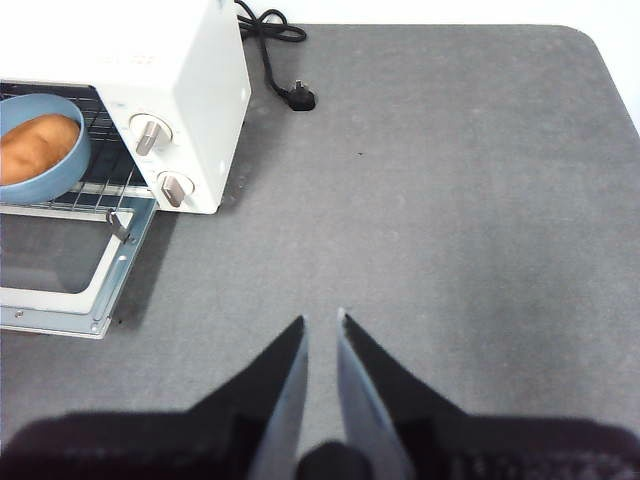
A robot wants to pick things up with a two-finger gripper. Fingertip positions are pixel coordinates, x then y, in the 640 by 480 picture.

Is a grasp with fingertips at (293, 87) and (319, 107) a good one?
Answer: Yes

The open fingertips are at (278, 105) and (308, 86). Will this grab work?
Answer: Yes

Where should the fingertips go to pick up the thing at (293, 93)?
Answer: [[291, 84], [313, 115]]

